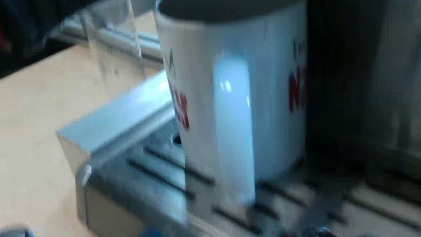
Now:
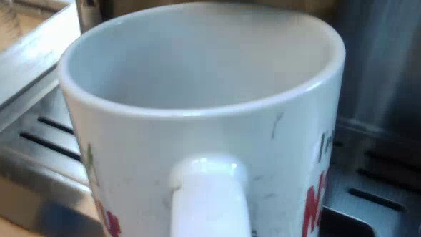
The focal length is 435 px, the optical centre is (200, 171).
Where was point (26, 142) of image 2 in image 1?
[132, 169]
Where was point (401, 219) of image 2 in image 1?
out of view
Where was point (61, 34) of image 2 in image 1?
hidden
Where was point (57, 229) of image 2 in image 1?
out of view
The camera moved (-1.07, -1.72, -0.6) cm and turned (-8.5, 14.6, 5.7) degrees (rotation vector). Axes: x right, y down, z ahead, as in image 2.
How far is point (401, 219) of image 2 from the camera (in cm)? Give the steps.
Same point in image 1: out of view, so can't triangulate
Depth ≈ 22.2 cm
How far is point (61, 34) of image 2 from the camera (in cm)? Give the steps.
Same point in image 1: hidden, so can't triangulate
Depth ≈ 35.9 cm
